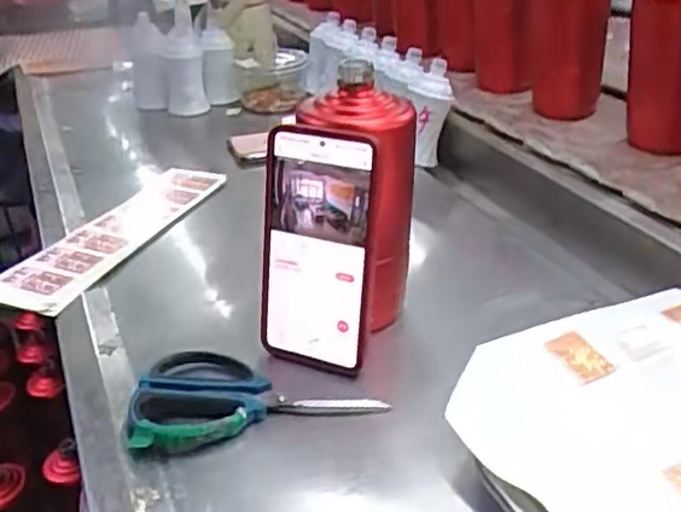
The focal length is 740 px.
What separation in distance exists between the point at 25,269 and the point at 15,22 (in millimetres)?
1109

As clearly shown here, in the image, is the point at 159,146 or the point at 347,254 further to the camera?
the point at 159,146

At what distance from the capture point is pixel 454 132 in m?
0.92

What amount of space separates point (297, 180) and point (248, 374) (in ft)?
0.45

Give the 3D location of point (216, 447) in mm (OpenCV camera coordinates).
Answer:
(-77, 120, 464)

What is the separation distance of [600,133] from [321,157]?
0.50 meters

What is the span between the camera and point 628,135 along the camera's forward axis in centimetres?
82.2

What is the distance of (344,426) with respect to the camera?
1.576 feet

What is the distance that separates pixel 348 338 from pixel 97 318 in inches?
8.63

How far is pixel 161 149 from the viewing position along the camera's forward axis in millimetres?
1073

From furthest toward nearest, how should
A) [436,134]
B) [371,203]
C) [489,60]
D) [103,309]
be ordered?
[489,60] > [436,134] > [103,309] > [371,203]

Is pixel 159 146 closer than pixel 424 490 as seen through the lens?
No

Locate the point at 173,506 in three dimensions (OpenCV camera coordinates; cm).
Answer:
(-9.6, 14.3, 42.5)

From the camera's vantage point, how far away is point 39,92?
116.2 centimetres

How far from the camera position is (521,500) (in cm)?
39.3

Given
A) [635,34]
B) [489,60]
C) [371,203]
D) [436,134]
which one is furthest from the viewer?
[489,60]

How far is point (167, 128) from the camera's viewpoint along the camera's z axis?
1061mm

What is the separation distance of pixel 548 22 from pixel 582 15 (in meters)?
0.04

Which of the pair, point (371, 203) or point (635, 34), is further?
point (635, 34)

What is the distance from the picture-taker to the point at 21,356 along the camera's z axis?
4.072 feet

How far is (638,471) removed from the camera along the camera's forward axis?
1.381 feet

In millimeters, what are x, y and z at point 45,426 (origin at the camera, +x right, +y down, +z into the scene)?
(-452, 261, 1132)

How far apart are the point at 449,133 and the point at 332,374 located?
1.585ft
